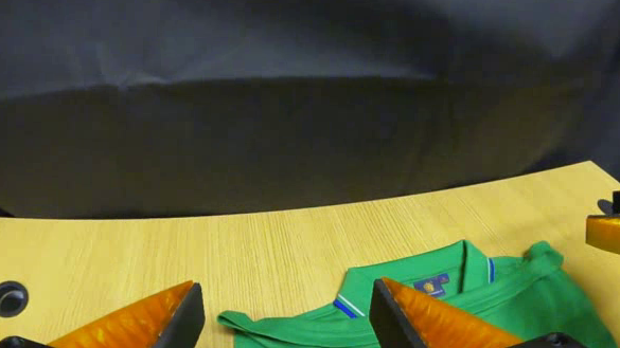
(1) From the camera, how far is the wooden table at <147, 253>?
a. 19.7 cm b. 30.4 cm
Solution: b
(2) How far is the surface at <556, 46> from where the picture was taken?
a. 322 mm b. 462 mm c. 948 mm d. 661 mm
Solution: a
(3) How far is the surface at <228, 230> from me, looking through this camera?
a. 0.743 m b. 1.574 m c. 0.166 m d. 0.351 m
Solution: d
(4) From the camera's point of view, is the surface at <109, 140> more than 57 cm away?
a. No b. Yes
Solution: a
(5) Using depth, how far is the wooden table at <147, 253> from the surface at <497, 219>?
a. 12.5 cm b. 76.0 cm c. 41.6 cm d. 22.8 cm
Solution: c
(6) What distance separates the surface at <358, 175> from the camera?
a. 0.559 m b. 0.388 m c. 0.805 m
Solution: b
